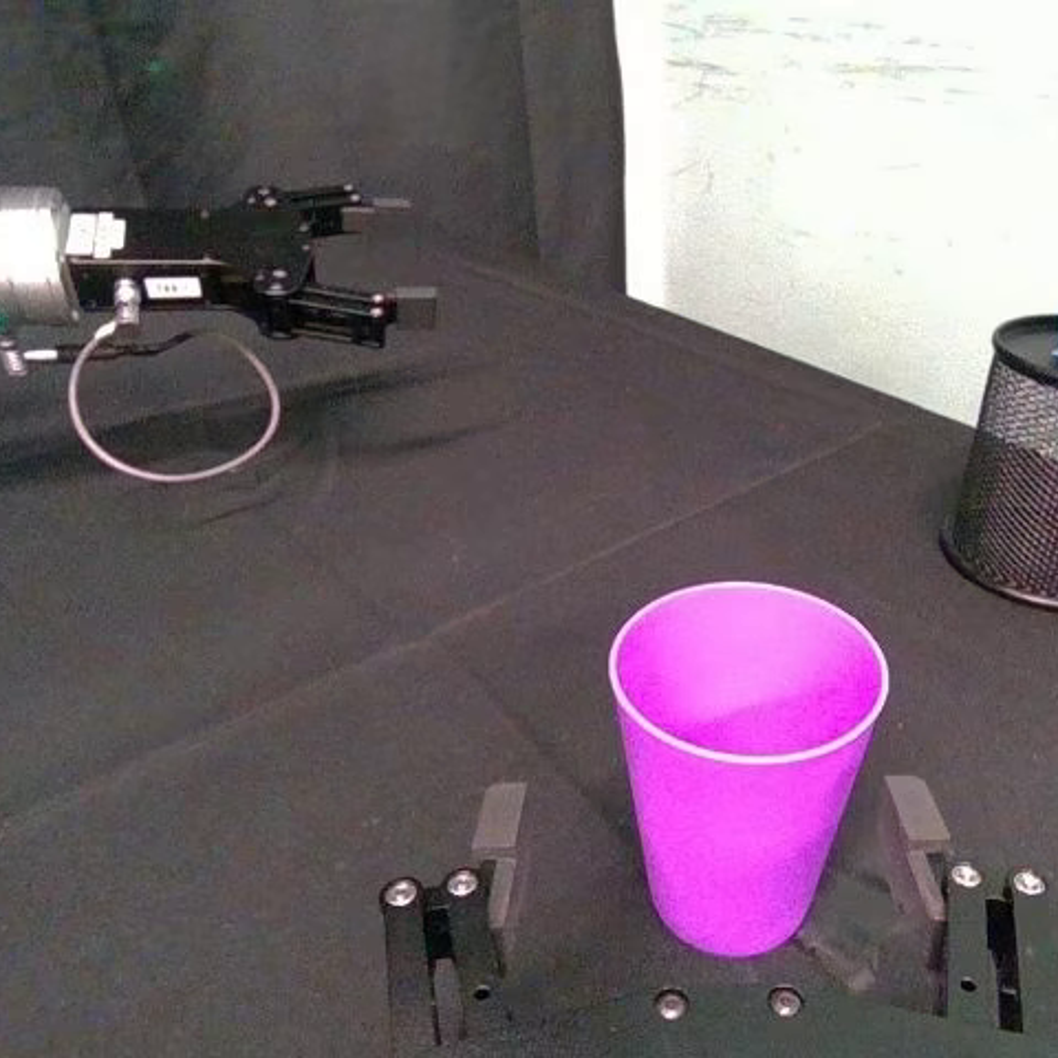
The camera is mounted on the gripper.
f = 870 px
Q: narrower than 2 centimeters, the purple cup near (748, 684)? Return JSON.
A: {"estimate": false}
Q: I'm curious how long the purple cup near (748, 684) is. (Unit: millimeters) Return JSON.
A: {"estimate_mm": 91}
